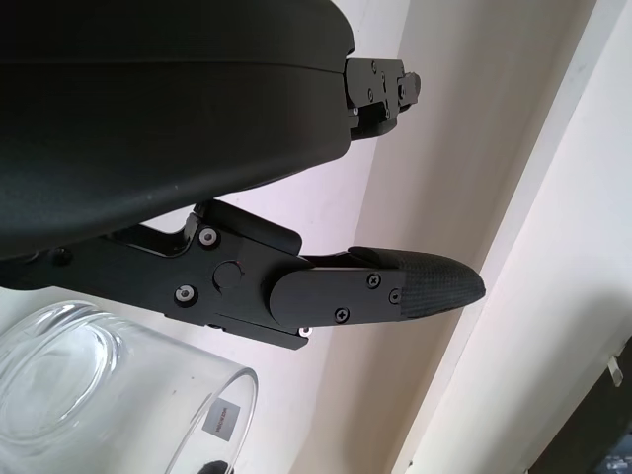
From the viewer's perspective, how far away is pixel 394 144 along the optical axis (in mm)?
486

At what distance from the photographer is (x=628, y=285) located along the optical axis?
1.436 ft

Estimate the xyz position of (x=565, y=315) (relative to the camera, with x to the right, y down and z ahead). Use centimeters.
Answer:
(30.5, 10.0, 46.9)

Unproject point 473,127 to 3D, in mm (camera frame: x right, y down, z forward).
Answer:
(184, -123, 448)

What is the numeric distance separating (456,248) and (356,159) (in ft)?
0.578

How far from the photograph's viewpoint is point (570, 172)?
0.413 meters

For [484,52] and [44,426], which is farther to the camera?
[484,52]

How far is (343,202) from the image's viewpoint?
18.49 inches

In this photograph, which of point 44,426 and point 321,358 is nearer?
point 44,426

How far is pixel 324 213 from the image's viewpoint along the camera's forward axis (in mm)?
430

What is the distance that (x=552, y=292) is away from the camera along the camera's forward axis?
1.524 feet

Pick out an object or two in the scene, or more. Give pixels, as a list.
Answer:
- cup (110, 396)

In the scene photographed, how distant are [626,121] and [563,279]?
18.3cm

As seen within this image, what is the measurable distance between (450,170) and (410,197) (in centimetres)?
6.1

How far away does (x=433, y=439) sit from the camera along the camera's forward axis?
23.14 inches

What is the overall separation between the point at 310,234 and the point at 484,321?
266mm

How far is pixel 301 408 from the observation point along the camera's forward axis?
24.80 inches

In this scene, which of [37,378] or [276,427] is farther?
[276,427]
